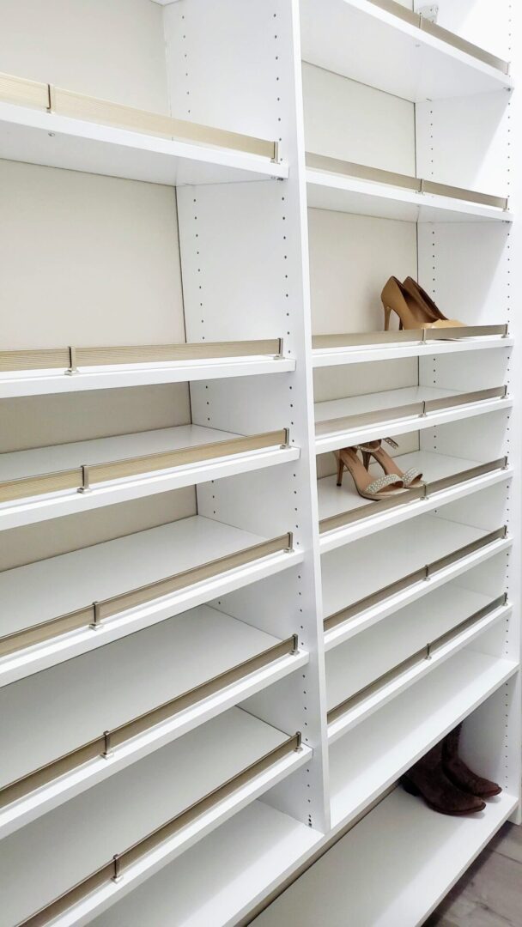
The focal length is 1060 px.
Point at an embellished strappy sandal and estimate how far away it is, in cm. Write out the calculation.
Location: (390, 462)
Opposite edges: (359, 444), (421, 485)
Size in the image = √((421 − 359)² + (485 − 444)²) = 74 px
Actual size ≈ 18.9 cm
Depth = focal length × actual size / size in the image = 1060 × 18.9 / 74 = 270.7 cm
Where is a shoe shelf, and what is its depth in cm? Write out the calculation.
Location: (395, 196)
Opposite edges: (306, 178), (512, 216)
Size in the image = √((512 − 306)² + (216 − 178)²) = 209 px
Actual size ≈ 46.9 cm
Depth = focal length × actual size / size in the image = 1060 × 46.9 / 209 = 237.9 cm
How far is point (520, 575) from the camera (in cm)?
292.6
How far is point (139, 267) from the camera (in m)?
2.201
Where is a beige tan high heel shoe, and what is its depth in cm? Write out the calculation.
Location: (413, 307)
Opposite edges: (382, 291), (461, 326)
Size in the image = √((461 − 382)² + (326 − 291)²) = 86 px
Actual size ≈ 22.6 cm
Depth = focal length × actual size / size in the image = 1060 × 22.6 / 86 = 278.6 cm
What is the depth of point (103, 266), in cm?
214.1
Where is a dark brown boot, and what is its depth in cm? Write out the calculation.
Location: (439, 786)
Opposite edges: (413, 766), (475, 813)
Size in the image = √((475 − 413)² + (813 − 766)²) = 78 px
Actual size ≈ 21.7 cm
Depth = focal length × actual size / size in the image = 1060 × 21.7 / 78 = 294.9 cm
